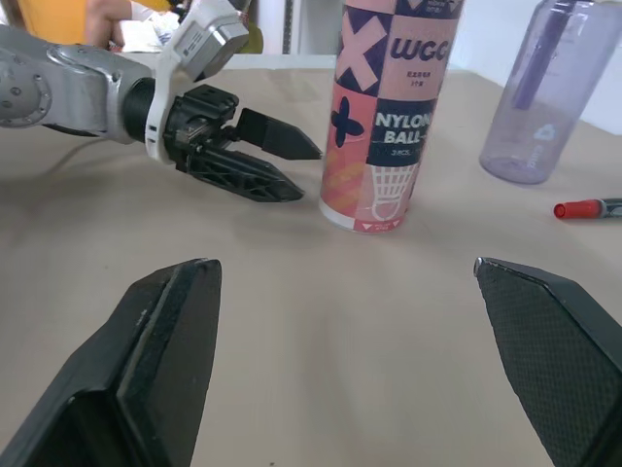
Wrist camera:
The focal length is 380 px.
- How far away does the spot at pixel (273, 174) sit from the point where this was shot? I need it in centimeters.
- 24.7 cm
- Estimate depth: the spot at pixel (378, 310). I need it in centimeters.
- 21.0 cm
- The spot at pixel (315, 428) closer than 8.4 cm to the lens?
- No
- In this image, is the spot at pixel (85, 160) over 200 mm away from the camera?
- Yes
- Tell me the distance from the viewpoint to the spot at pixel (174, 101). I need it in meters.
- 0.258 m
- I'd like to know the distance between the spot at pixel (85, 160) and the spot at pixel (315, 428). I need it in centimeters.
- 28.6 cm
